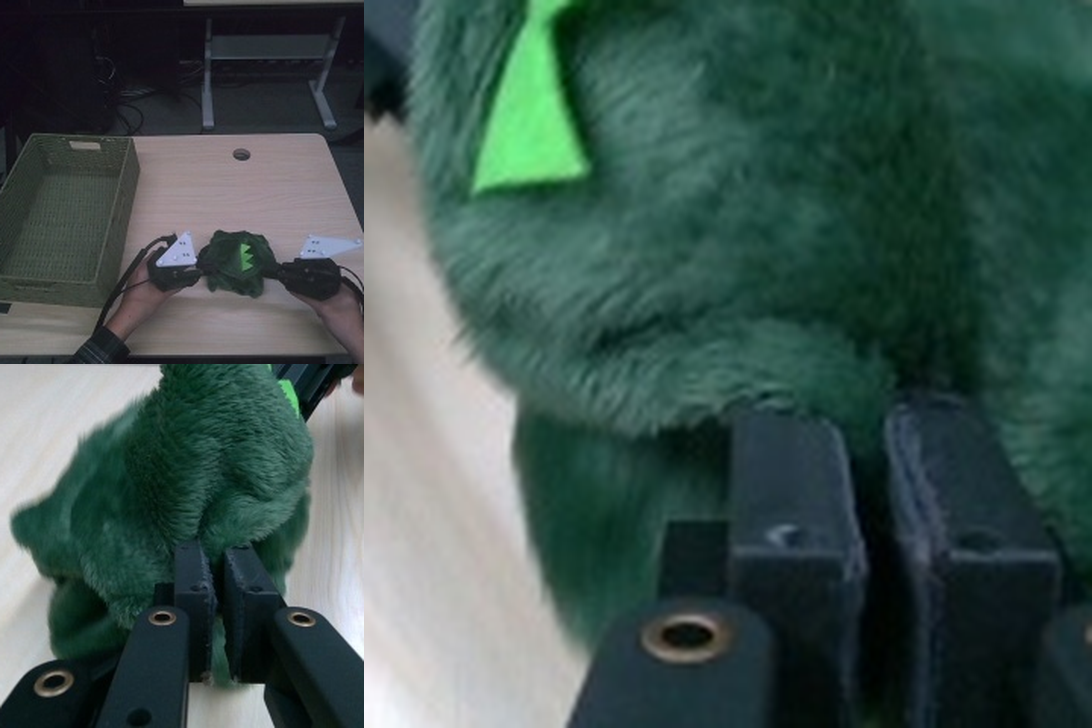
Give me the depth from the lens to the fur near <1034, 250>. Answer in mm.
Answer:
103 millimeters.
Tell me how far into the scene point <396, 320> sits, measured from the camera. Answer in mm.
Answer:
248 millimeters.
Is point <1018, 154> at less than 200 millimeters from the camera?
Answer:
Yes.
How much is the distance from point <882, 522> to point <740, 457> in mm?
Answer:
13 millimeters.
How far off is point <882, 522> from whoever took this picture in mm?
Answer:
88 millimeters.
